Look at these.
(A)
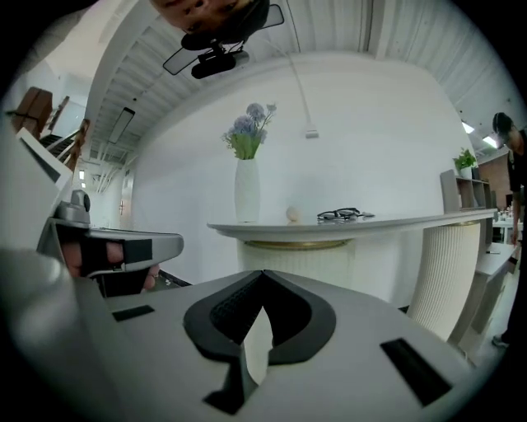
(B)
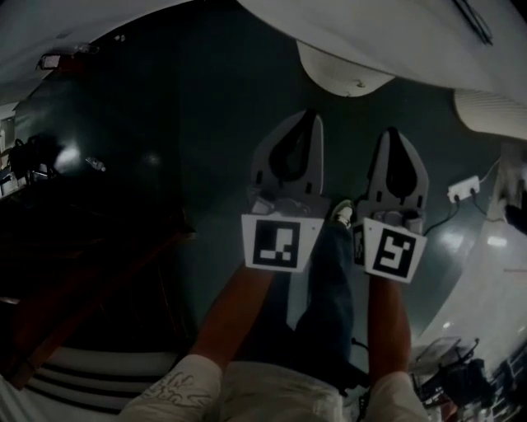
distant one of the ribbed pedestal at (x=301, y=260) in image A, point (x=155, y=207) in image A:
point (x=155, y=207) in image A
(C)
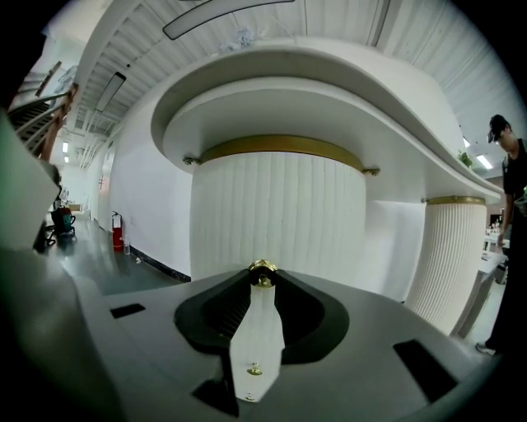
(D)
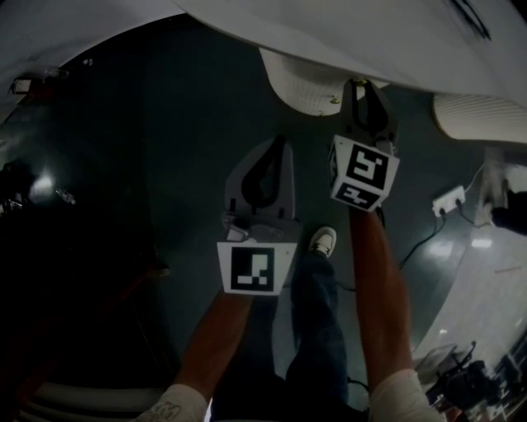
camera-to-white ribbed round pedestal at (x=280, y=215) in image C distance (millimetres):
123
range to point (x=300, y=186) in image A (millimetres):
764
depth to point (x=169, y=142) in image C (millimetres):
142
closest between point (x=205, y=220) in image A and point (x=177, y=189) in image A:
point (x=205, y=220) in image A
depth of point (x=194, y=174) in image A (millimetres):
1090
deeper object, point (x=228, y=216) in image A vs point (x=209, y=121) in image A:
point (x=209, y=121) in image A
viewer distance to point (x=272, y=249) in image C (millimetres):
123
